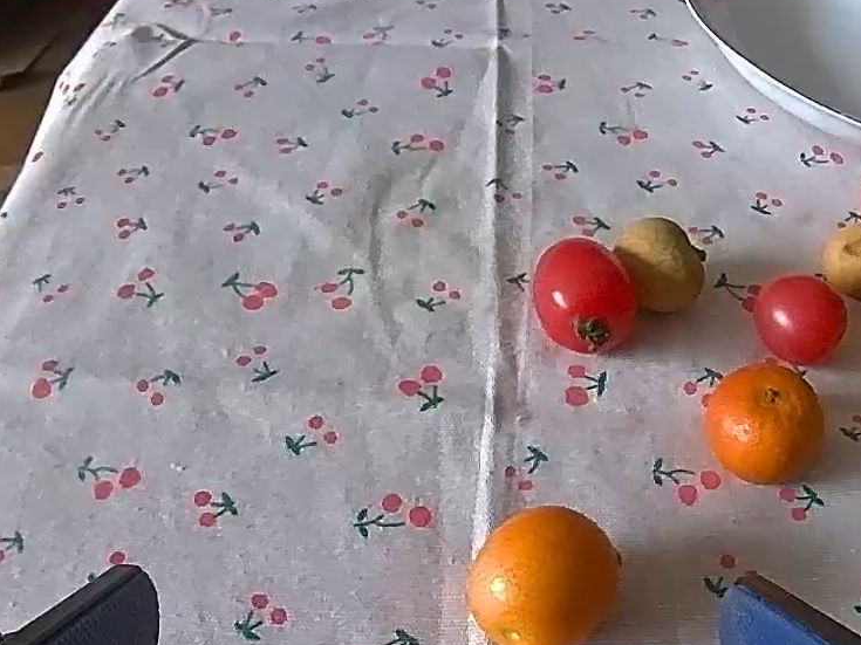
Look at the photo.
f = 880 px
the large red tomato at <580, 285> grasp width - 1.2 inches
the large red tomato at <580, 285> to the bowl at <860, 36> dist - 9.5 inches
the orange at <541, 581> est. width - 1.4 inches
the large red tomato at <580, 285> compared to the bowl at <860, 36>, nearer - the large red tomato
